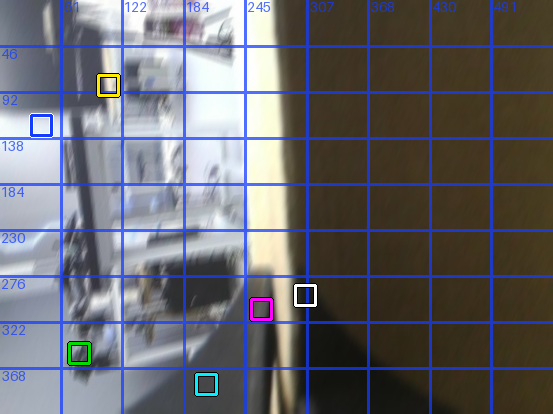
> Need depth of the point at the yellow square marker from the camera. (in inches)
164.6
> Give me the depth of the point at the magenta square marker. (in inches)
3.6
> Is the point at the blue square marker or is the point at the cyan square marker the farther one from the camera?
point at the blue square marker
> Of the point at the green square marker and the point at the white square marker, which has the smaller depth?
point at the white square marker
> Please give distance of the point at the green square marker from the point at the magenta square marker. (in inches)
116.8
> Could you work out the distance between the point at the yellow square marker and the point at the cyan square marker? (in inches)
178.1
